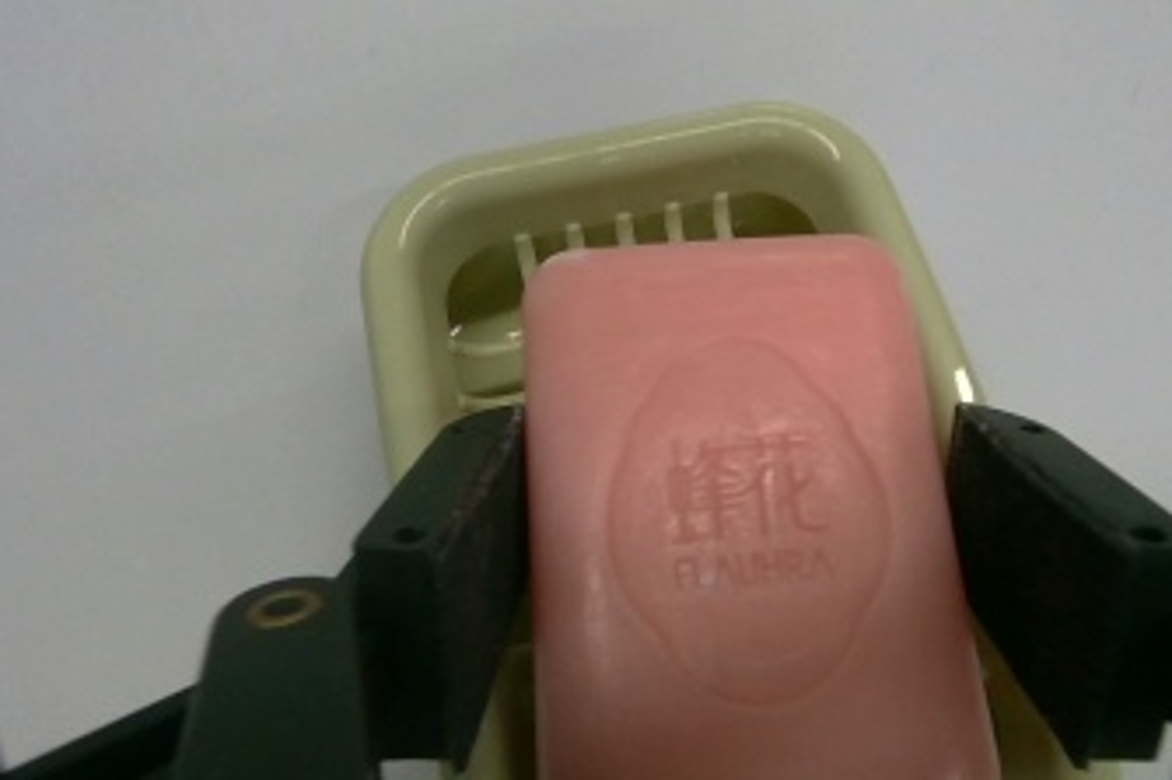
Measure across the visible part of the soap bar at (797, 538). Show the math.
Physical span ≈ 4.3 cm
Endpoints: (533, 547), (950, 534)
Apparent span = √((950 − 533)² + (547 − 534)²) = 417 px
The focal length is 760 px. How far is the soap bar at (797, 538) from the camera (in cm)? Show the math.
Distance from the camera = focal length × physical span ÷ apparent span = 760 × 4.3 ÷ 417 = 7.8 cm
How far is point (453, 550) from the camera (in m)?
0.068
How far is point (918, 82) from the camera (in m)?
0.168
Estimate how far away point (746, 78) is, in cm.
16.6
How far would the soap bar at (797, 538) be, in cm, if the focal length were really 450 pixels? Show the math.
Distance from the camera = focal length × physical span ÷ apparent span = 450 × 4.3 ÷ 417 = 4.6 cm
